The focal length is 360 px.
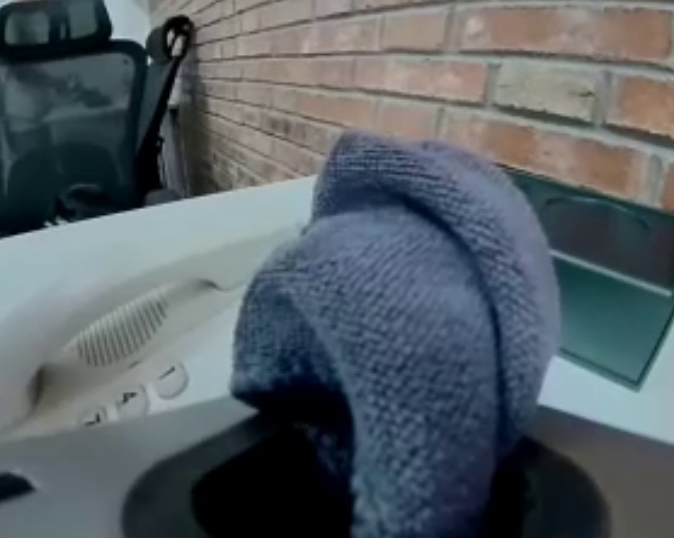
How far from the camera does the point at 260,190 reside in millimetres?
512

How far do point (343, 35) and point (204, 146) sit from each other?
3.230ft

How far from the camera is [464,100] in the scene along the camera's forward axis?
1.208 ft

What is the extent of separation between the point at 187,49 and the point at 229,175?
599mm

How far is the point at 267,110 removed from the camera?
795 millimetres

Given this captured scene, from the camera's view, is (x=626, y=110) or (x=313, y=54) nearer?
(x=626, y=110)

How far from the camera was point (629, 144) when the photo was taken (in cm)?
24.2

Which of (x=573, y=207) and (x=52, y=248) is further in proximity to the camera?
(x=52, y=248)

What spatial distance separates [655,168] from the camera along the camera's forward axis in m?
0.231

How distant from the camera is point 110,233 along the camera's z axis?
1.255ft

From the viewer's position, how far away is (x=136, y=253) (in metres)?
0.346

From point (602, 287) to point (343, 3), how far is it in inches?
21.31

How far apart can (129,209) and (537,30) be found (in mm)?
1082

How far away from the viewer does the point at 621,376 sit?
186 mm

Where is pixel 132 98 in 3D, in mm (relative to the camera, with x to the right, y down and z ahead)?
(-596, -461, 903)

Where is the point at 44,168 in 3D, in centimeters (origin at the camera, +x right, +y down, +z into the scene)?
(-80.6, -23.9, 84.5)

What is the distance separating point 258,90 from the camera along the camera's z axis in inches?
31.98

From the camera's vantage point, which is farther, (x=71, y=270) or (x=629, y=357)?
(x=71, y=270)

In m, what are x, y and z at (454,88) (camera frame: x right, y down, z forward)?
(0.135, -0.207, 0.373)

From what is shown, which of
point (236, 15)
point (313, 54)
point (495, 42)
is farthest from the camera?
point (236, 15)

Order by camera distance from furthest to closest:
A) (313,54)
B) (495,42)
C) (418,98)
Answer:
(313,54), (418,98), (495,42)

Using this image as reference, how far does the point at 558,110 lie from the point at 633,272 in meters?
0.194

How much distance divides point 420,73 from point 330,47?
0.215m
